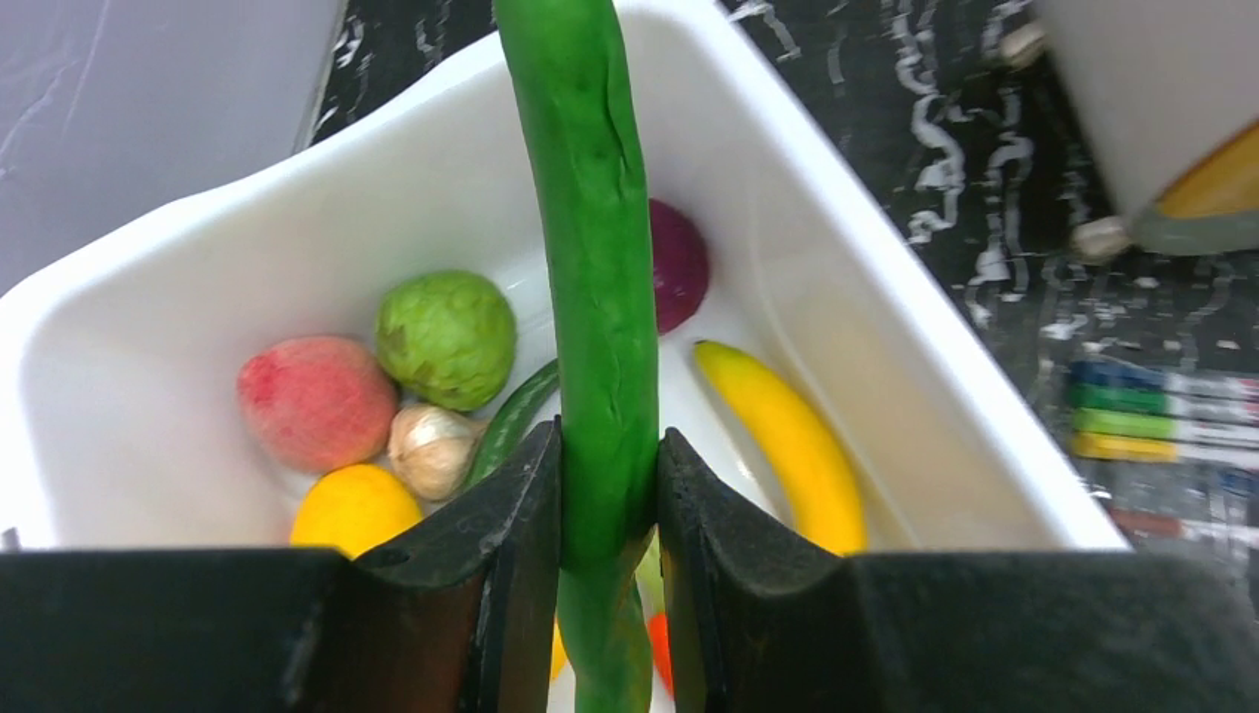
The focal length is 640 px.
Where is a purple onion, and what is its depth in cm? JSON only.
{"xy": [679, 253], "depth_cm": 31.9}
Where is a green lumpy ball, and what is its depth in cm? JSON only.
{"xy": [443, 318], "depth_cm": 29.7}
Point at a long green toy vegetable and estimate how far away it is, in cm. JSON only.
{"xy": [557, 33], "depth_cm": 9.7}
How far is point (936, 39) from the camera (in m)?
0.392
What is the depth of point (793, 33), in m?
0.403
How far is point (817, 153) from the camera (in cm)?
22.0
